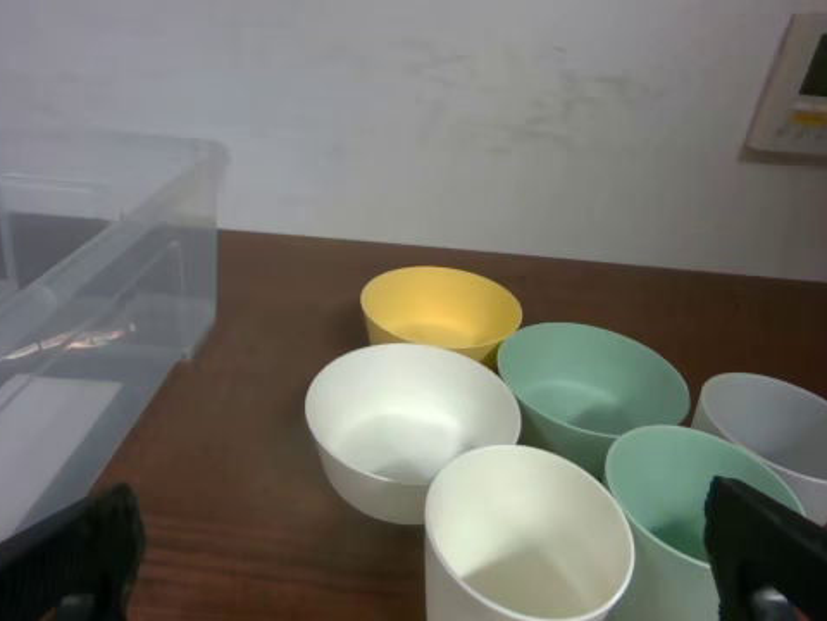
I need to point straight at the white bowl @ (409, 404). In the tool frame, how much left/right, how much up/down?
left 0.2 cm, down 13.7 cm
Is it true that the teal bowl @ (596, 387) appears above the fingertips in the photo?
yes
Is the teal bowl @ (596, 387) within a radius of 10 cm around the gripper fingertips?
no
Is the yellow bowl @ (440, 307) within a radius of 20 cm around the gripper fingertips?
no
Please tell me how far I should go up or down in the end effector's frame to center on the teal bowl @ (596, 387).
down 14.9 cm
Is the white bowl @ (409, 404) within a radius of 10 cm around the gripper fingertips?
no
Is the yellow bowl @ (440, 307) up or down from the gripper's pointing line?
down
